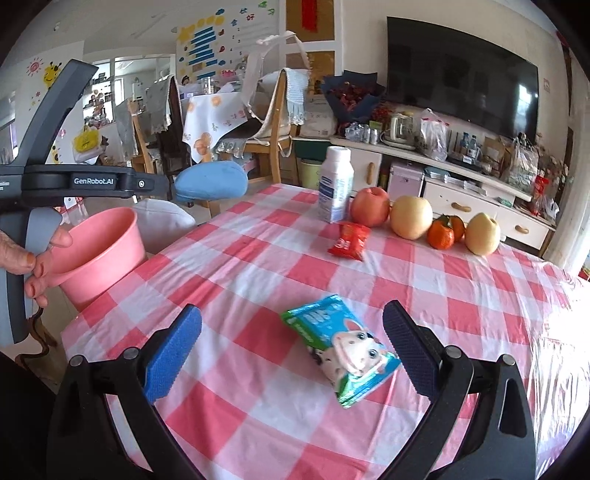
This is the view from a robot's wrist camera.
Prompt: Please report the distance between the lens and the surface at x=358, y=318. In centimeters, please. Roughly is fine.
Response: 24 centimeters

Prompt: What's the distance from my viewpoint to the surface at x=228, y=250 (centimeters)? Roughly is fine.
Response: 34 centimeters

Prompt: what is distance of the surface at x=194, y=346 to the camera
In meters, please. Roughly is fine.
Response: 0.20 meters

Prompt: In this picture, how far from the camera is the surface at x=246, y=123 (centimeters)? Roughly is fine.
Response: 139 centimeters

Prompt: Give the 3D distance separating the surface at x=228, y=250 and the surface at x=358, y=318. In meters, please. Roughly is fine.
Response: 0.22 meters

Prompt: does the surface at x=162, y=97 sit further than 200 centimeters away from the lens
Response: no

